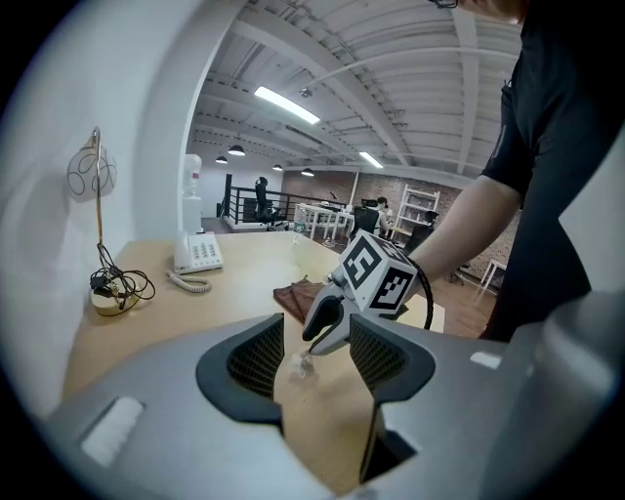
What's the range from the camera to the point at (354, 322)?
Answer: I'd estimate 0.088 m.
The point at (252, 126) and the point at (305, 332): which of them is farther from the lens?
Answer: The point at (252, 126), by depth.
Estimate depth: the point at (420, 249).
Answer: 0.206 m or so.
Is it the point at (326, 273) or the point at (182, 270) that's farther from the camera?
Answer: The point at (326, 273) lies farther out.
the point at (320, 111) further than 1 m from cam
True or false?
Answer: True
